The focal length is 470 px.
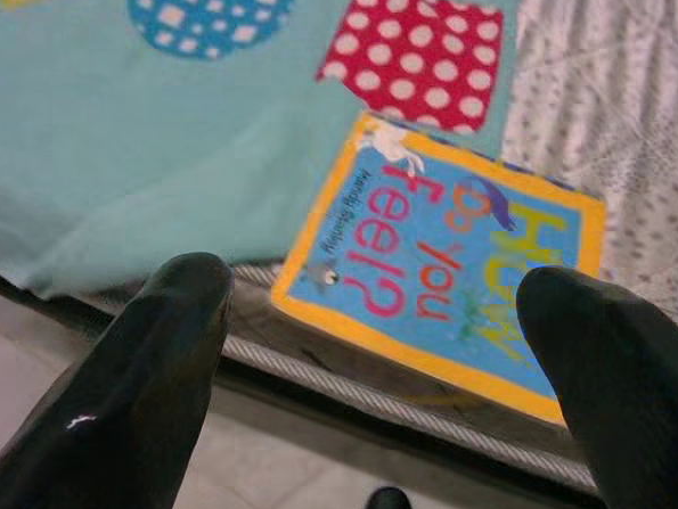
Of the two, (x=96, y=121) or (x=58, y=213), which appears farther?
(x=96, y=121)

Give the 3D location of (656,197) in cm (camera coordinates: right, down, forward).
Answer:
(24.3, -4.4, 34.6)

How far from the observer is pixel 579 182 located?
351 millimetres

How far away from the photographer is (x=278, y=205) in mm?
316

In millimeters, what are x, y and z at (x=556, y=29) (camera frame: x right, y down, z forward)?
(201, -208, 417)

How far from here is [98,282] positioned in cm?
31.4

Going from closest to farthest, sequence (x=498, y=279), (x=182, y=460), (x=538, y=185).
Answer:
(x=182, y=460) → (x=498, y=279) → (x=538, y=185)

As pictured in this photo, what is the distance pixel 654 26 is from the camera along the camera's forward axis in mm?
424

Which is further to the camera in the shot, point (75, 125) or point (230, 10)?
point (230, 10)

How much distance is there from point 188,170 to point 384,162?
0.461 feet

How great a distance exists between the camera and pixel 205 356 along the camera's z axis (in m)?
0.083

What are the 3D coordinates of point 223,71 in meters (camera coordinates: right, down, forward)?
(-0.094, -0.149, 0.375)

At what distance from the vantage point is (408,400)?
1.066ft

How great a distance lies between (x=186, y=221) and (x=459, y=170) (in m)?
0.197

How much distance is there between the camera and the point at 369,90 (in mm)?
374

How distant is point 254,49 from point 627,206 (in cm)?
32.1

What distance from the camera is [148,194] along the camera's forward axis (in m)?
0.323

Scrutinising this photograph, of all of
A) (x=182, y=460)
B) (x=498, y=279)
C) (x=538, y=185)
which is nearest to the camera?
(x=182, y=460)

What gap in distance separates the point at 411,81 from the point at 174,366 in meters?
0.360

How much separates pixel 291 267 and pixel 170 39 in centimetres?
24.1

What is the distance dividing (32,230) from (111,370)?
0.325 meters

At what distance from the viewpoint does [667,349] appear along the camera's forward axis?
6.4 cm

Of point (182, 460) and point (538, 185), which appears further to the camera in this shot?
point (538, 185)
